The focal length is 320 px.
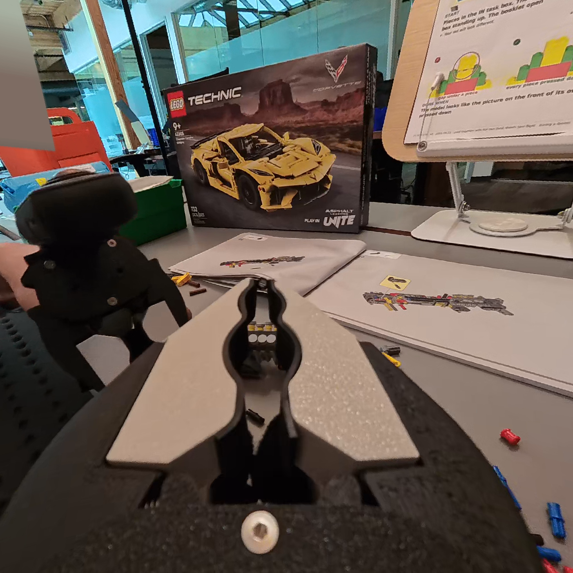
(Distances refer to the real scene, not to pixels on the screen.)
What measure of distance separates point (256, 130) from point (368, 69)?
195 mm

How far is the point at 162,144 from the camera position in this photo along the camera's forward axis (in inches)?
113.95

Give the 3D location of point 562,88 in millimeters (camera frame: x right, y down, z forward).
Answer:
(293, -209, 385)

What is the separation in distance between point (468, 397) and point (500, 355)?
0.06m

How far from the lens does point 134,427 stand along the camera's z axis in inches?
2.57

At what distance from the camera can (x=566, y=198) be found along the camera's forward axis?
2.75 meters

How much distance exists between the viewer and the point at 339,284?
0.41 m

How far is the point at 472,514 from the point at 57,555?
7.0 cm

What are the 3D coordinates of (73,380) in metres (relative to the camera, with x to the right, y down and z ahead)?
(-0.192, 0.085, 0.261)

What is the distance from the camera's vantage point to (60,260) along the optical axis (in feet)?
0.64

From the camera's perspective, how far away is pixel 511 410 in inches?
8.92

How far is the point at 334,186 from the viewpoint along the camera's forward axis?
562 millimetres

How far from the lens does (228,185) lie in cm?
64.9

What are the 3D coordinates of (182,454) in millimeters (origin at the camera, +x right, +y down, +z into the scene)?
(-22, 35, 60)

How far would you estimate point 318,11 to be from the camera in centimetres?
408.1
